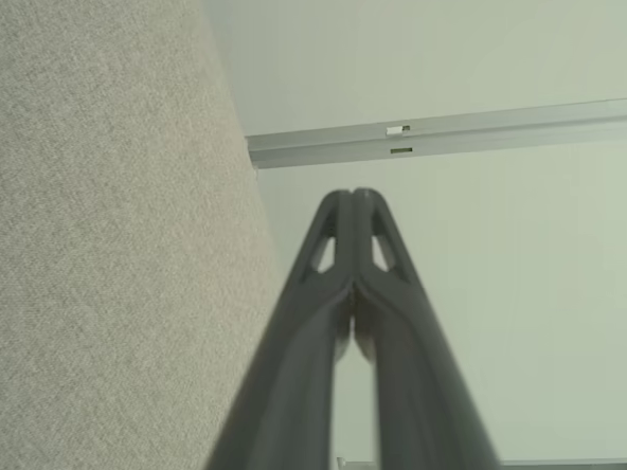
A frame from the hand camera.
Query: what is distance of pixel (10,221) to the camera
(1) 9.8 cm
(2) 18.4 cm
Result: (2) 18.4 cm
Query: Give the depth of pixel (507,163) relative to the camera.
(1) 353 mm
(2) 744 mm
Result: (2) 744 mm
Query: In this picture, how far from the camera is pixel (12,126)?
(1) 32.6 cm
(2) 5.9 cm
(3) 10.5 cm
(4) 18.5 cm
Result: (4) 18.5 cm
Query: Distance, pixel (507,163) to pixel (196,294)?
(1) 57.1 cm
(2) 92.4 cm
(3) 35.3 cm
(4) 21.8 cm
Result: (1) 57.1 cm
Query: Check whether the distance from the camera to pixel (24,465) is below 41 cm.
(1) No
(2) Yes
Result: (2) Yes
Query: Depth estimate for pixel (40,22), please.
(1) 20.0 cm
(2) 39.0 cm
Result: (1) 20.0 cm
